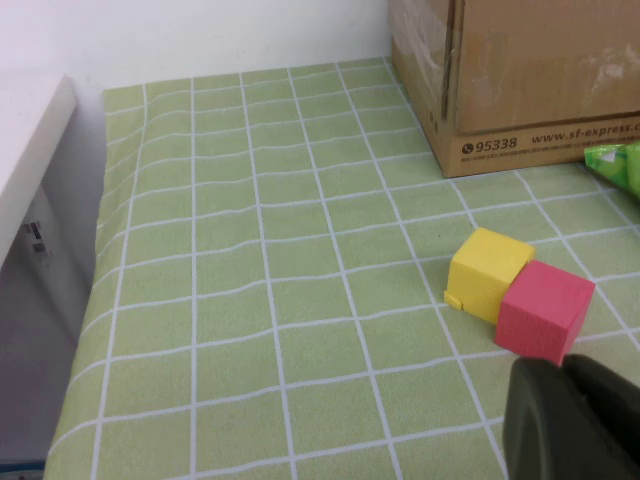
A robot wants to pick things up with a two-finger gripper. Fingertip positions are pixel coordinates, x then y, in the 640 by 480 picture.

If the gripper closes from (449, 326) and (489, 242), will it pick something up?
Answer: Yes

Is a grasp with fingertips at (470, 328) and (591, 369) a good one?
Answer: Yes

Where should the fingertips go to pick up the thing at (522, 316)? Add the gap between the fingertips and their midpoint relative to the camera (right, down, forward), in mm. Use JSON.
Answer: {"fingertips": [[434, 290], [572, 368]], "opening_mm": 88, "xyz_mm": [103, 44, 345]}

